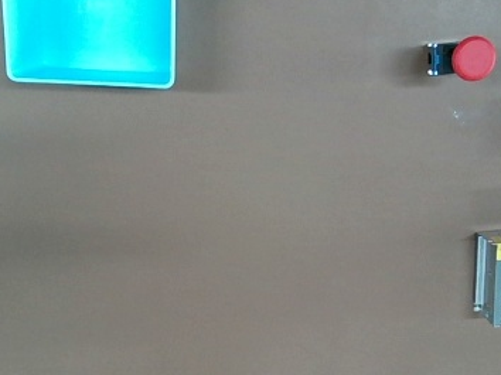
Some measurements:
need width of the red button at <473, 58>
Use inches. Use a full sentence.
The estimated width of the red button at <473, 58> is 1.5 inches.
